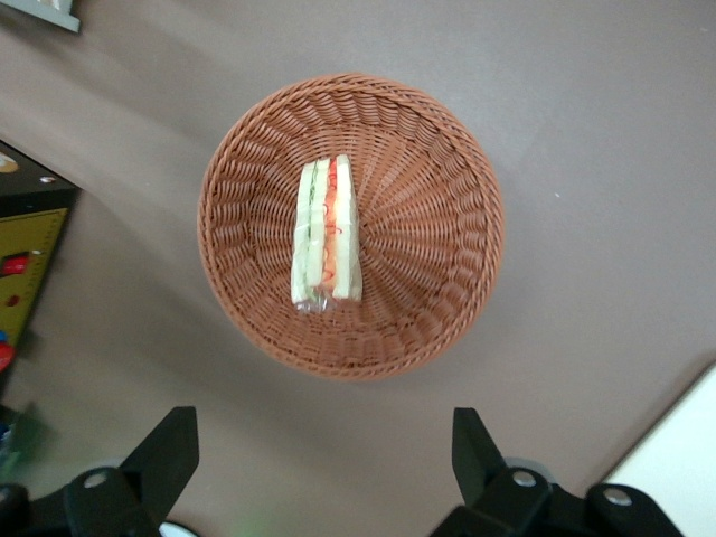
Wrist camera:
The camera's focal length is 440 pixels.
Q: Would you mind estimating how wide the sandwich at (x=326, y=235) is, in mm?
A: 56 mm
Q: Measure the sandwich at (x=326, y=235) to the basket at (x=448, y=257), straight line. [mm]
A: 143 mm
